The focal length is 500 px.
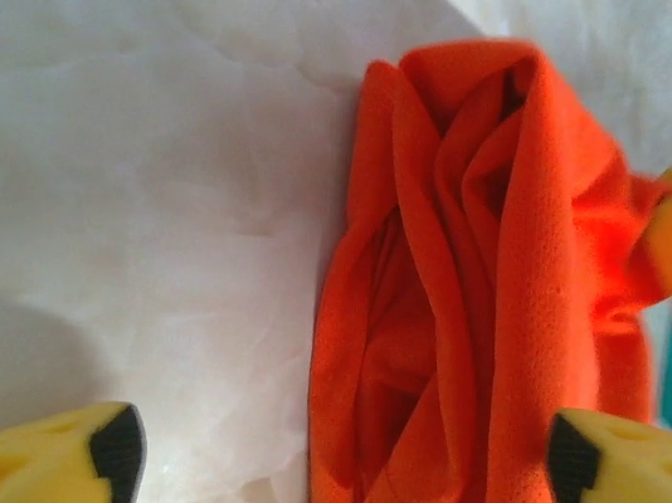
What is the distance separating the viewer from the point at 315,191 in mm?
137

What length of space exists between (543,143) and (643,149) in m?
0.30

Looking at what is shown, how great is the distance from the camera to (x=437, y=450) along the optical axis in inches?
4.67

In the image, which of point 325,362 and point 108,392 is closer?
point 108,392

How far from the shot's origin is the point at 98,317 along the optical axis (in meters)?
0.10

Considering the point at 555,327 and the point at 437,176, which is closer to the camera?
the point at 555,327

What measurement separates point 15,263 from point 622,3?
0.35m

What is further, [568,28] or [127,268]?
[568,28]

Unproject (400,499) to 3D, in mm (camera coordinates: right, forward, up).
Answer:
(16, 119, -60)

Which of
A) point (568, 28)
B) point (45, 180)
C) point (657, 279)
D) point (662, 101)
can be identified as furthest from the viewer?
point (662, 101)

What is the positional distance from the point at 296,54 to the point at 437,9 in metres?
0.07

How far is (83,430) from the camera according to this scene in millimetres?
78

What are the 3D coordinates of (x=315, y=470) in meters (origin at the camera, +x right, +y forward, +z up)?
(-0.006, 0.139, -0.062)

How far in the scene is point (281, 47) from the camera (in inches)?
4.95

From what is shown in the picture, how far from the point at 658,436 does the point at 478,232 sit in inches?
2.23

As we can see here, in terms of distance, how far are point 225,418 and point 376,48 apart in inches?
4.49

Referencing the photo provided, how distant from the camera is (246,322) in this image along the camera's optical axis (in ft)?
0.41

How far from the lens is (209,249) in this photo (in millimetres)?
116

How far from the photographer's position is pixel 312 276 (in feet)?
0.46

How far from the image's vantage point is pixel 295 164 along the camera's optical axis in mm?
132

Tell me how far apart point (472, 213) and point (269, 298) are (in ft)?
0.18

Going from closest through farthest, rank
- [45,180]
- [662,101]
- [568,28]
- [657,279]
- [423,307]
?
1. [45,180]
2. [423,307]
3. [657,279]
4. [568,28]
5. [662,101]

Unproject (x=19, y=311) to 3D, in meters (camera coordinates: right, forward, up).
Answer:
(-0.058, 0.090, -0.011)
